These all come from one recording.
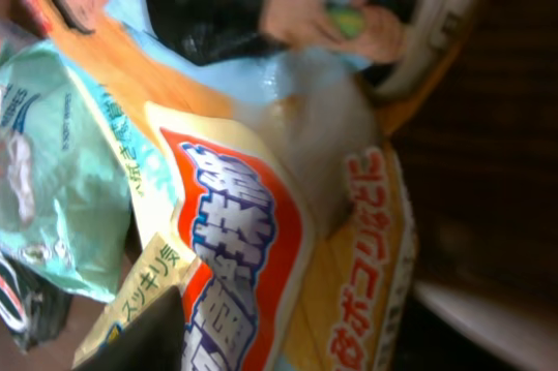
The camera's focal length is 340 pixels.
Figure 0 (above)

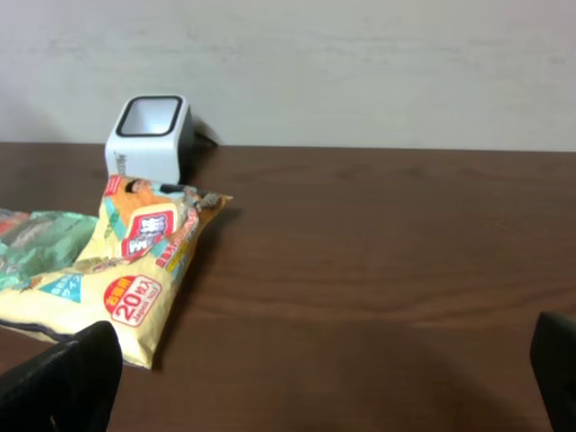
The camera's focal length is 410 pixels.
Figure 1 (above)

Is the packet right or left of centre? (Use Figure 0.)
left

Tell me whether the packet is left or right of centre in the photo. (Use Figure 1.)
left

